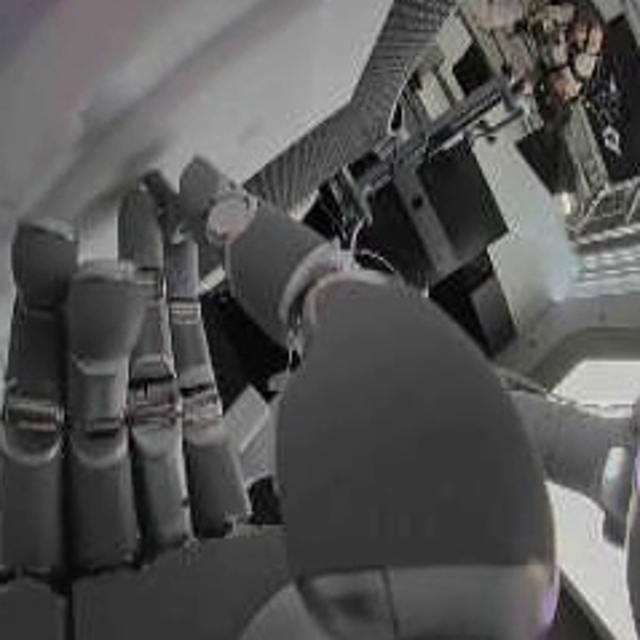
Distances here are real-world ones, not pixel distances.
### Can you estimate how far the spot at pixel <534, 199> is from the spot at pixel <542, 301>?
0.731 m

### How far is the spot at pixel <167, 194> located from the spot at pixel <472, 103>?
1.168 m

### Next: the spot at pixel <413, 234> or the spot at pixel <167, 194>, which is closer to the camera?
the spot at pixel <167, 194>

